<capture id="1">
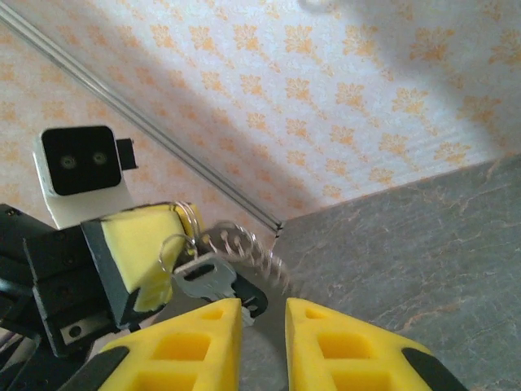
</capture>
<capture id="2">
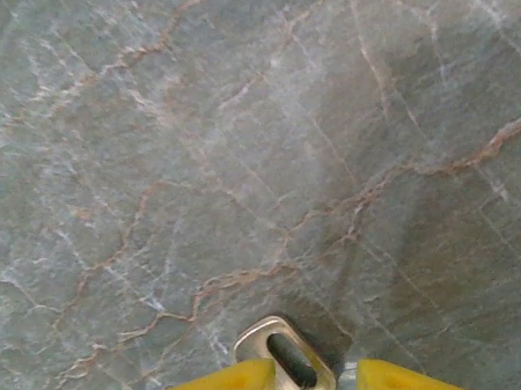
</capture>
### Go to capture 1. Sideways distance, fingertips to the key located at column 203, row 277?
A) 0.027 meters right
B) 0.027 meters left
B

